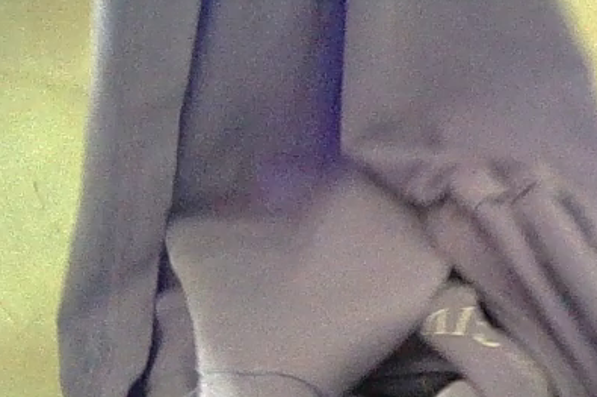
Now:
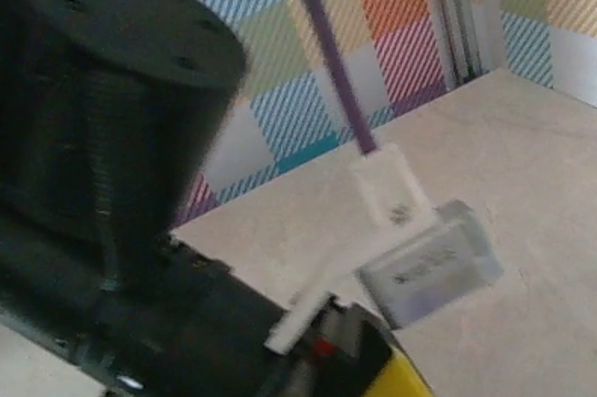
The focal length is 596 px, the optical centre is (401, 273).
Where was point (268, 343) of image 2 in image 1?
moved
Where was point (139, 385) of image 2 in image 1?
moved
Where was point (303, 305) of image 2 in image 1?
moved
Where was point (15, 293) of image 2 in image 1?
moved
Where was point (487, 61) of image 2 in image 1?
out of view
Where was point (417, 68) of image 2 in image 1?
out of view
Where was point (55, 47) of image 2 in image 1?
moved
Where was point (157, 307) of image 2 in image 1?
moved
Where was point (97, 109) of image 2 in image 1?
moved
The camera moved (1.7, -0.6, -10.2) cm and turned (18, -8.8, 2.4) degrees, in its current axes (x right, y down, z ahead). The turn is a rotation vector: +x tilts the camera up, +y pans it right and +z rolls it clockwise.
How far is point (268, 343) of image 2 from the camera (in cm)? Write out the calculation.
Same point in image 1: it moved, so can't triangulate
Depth ≈ 19.3 cm
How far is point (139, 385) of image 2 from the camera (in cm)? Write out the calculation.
Same point in image 1: it moved, so can't triangulate
Depth ≈ 18.6 cm
